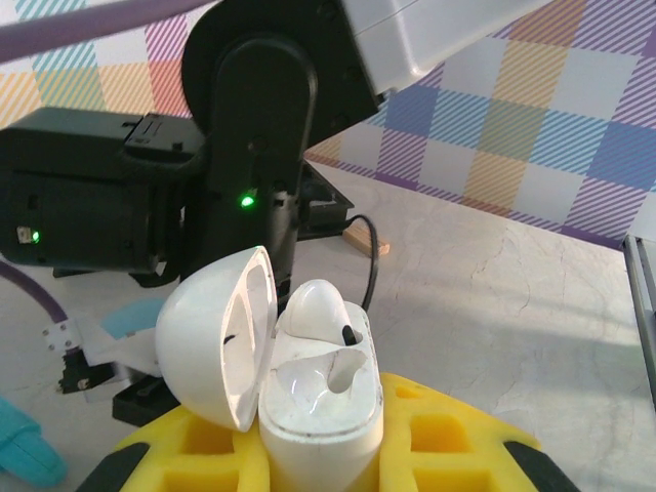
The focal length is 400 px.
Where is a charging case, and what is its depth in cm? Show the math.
Pixel: (320, 411)
Opposite edges: (186, 278), (377, 450)
Apparent size = √((377 − 186)² + (450 − 278)²) = 257 px
Physical size ≈ 4.1 cm
Distance = focal length × physical size / apparent size = 400 × 4.1 / 257 = 6.4 cm
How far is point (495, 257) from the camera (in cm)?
54.2
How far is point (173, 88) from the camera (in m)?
0.695
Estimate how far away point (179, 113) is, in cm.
72.5
